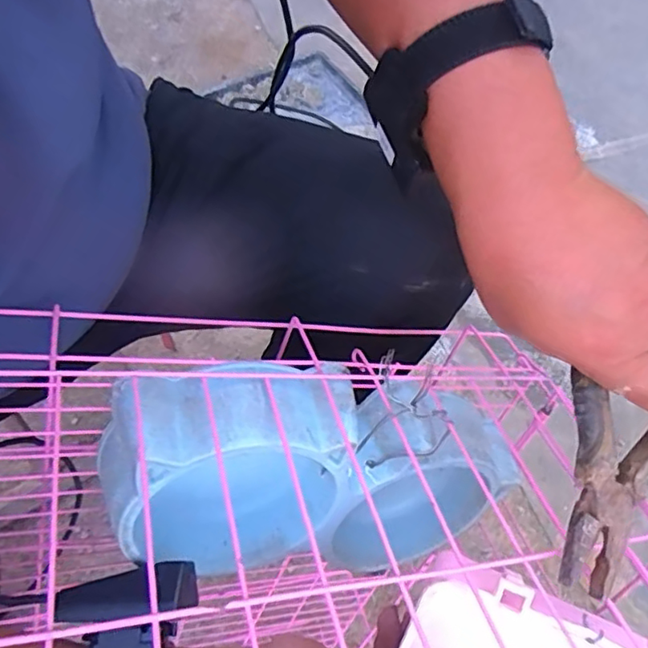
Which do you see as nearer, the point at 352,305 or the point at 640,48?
the point at 352,305

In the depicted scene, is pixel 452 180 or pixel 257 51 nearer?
pixel 452 180

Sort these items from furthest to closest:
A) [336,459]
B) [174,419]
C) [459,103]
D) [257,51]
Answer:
[257,51] → [336,459] → [174,419] → [459,103]

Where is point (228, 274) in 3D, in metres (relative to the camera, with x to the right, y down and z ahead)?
(-0.069, -0.035, 0.418)

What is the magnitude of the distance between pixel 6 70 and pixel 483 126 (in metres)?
0.19

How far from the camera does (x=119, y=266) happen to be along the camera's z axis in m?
0.39

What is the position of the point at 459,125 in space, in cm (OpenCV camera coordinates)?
(6.0, -8.8, 26.0)

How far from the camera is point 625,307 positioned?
0.26 metres

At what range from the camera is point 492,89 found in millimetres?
254

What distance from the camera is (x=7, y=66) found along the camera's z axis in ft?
0.67

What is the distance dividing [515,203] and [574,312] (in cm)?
5.6

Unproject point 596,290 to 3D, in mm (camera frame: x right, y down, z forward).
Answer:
(121, -15, 260)

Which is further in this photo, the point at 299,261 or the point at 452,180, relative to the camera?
the point at 299,261

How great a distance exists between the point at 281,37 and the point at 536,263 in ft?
3.84

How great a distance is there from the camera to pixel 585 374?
0.28 metres

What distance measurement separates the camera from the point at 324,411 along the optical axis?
0.32 metres

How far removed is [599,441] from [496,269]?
9.7 cm

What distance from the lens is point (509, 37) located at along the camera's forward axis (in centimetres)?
25.9

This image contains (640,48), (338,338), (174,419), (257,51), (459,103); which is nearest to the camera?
(459,103)

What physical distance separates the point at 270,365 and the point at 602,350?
0.17 meters

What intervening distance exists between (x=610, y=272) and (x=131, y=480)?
249mm

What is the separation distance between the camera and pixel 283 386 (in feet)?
1.04

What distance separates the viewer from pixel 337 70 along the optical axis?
117.0 cm
